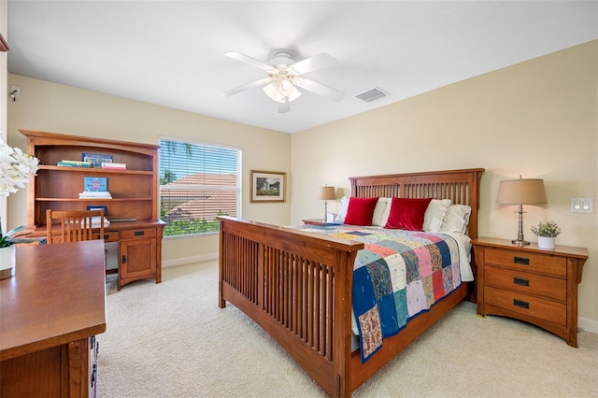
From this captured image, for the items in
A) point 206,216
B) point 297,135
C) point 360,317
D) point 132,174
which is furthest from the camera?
point 297,135

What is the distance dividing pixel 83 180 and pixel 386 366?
4060mm

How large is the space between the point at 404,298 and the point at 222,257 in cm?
180

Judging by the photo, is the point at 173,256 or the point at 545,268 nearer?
the point at 545,268

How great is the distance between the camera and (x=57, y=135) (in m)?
2.89

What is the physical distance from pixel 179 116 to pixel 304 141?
236 centimetres

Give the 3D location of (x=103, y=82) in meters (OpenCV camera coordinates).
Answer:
(-2.42, -1.44, 3.14)

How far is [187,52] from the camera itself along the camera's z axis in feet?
8.15

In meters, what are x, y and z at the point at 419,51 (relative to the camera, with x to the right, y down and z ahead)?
(1.15, -1.41, 2.43)

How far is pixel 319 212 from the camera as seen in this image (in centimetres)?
497

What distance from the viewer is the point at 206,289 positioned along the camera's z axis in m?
3.15

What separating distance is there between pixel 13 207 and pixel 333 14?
4.05 meters

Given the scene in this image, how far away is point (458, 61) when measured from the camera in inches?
102

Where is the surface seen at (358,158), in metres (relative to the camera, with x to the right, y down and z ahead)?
(1.00, -0.68, 4.27)

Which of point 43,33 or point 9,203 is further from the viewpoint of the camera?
point 9,203

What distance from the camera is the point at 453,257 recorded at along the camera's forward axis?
8.17ft

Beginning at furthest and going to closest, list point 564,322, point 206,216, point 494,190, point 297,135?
point 297,135
point 206,216
point 494,190
point 564,322

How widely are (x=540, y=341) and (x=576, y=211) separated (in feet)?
4.03

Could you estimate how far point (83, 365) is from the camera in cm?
69

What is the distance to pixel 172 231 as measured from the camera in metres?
4.14

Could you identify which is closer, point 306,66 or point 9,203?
point 306,66

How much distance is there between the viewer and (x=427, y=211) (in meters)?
3.01

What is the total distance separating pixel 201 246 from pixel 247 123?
7.88 feet
